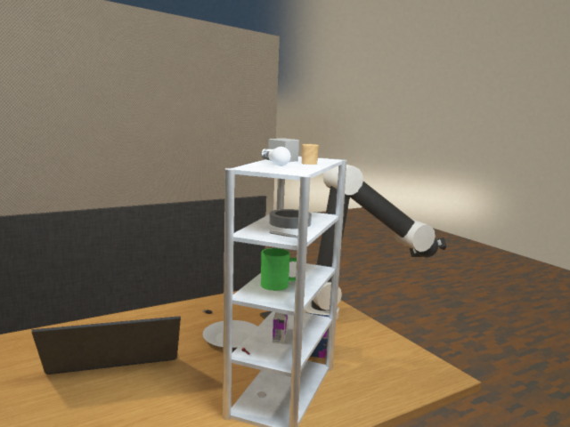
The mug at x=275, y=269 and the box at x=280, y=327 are 0.16 m apart.
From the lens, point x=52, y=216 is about 1.84 m away.
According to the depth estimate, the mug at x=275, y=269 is 1.14 m from the camera.
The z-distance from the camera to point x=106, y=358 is 1.31 m.
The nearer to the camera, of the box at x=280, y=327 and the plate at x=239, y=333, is the box.
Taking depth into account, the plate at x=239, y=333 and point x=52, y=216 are 0.86 m apart.
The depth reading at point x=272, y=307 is 1.06 m.
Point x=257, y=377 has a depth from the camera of 1.31 m.
